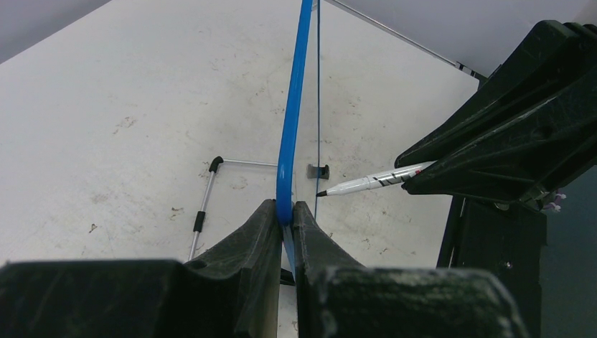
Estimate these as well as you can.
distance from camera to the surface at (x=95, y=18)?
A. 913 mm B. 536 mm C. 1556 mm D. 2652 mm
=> B
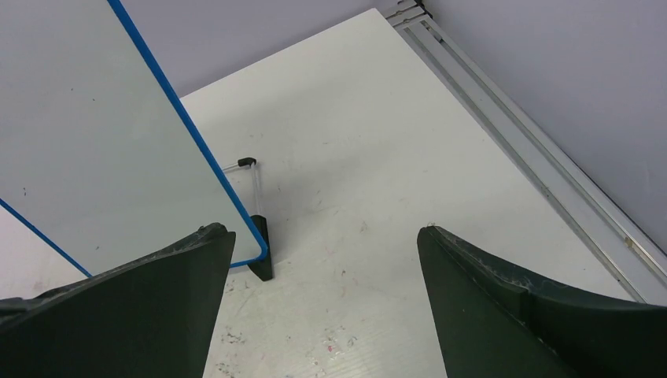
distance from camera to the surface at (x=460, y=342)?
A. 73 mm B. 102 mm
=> B
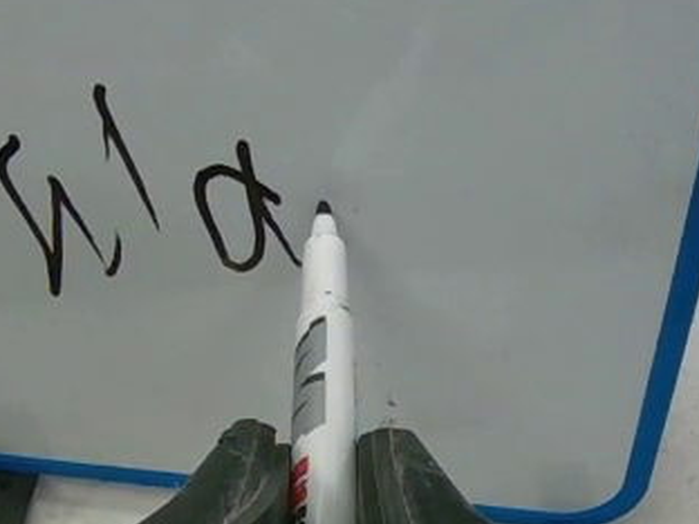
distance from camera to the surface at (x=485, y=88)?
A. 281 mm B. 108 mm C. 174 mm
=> C
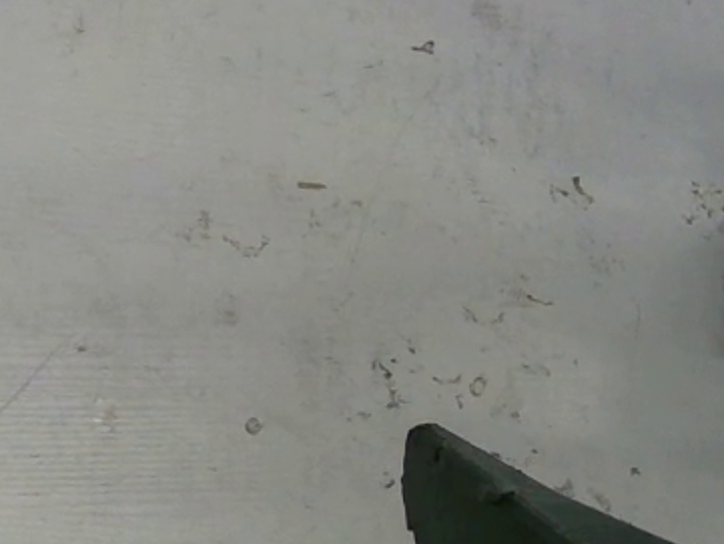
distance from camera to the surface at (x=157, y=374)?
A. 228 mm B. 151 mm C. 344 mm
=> C
